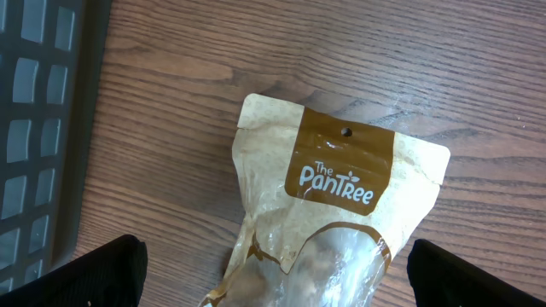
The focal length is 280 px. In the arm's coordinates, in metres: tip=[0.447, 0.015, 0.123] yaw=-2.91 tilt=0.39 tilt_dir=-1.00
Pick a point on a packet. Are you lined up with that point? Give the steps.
Packet: at (342, 177)
Where the gripper would land: (290, 193)
Offset right in the image: about 0.033 m
Offset up in the image: about 0.011 m
Image right, in the arm's axes = (cos(yaw), sin(yaw)) = (cos(-2.91), sin(-2.91)) = (-0.973, -0.230)
Image up, in the arm's axes = (-sin(yaw), cos(yaw)) = (0.230, -0.973)
Move = offset right * image right + offset up * image up = 0.033 * (-0.973, -0.230) + 0.011 * (0.230, -0.973) = (-0.030, -0.018) m
Target = tip + move = (0.447, 0.015) + (-0.030, -0.018) = (0.417, -0.003) m
Length of the move = sqrt((-0.030)^2 + (-0.018)^2) = 0.035 m
Lined up (within 0.02 m)? 0.035 >= 0.02, so no
